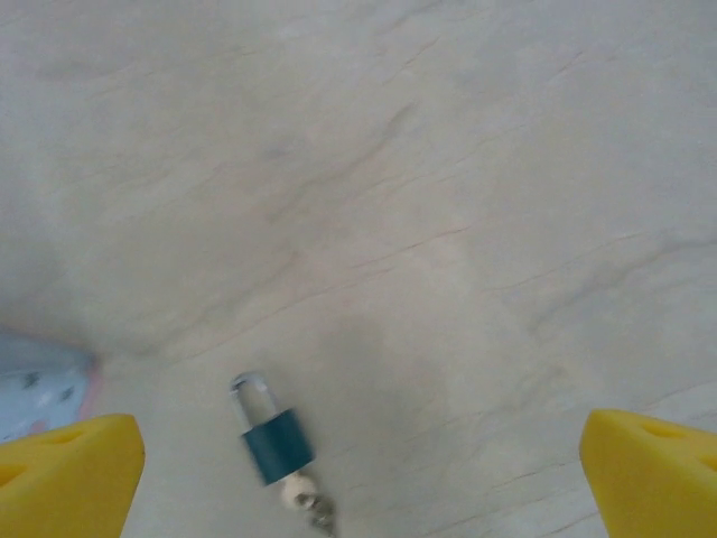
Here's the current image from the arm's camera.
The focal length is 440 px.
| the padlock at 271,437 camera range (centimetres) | 19.2 |
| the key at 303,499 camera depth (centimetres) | 19.7 |
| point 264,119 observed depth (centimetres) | 22.7 |
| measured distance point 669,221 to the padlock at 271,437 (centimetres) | 22.1 |
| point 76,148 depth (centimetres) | 22.3 |
